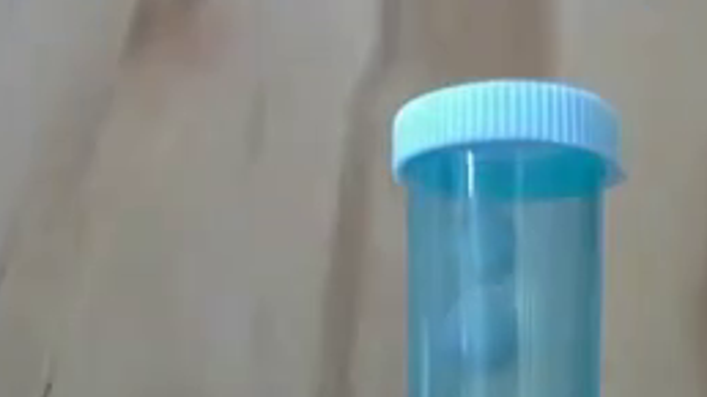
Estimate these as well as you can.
> Please determine how far apart the white screw cap near (x=508, y=127) and pixel (x=64, y=283) are.
(A) 0.245 m
(B) 0.089 m
(C) 0.148 m
B
> How far is the white screw cap near (x=508, y=127) from where the picture was taken?
(A) 0.097 m
(B) 0.204 m
A
> What distance separates pixel (x=609, y=80) from the camera?
(A) 0.483 m
(B) 0.310 m
(C) 0.750 m
(D) 0.200 m
D
> Range to pixel (x=182, y=392)?
(A) 0.147 m
(B) 0.316 m
A
> Depth estimate for pixel (x=127, y=198), please.
(A) 0.241 m
(B) 0.164 m
B
> Give the depth of pixel (x=272, y=245) relative to the camera.
(A) 0.107 m
(B) 0.250 m
(C) 0.164 m
(D) 0.383 m
C
